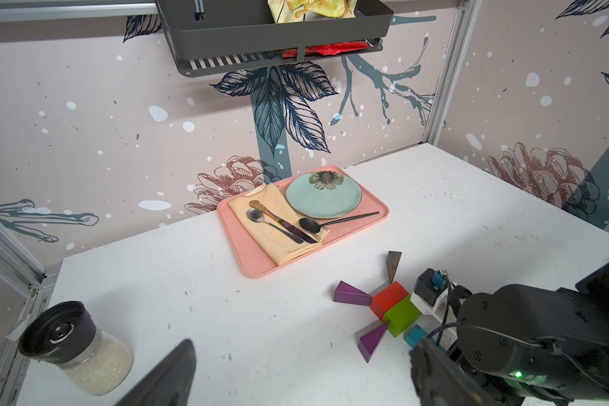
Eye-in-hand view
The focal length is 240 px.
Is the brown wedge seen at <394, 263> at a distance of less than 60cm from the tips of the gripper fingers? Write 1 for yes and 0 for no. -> 1
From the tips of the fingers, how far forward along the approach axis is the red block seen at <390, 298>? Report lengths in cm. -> It's 23.9cm.
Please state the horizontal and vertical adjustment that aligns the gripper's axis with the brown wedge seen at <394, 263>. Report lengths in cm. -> Move the gripper 17.7cm to the right and 20.6cm down.
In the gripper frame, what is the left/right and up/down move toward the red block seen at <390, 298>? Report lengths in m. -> The in-plane displacement from the gripper axis to the red block seen at <390, 298> amounts to 0.149m to the right and 0.219m down.
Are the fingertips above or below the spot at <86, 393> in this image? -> The fingertips appear above the spot at <86, 393> in the image.
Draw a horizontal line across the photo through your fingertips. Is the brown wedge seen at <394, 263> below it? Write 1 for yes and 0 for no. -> 0.
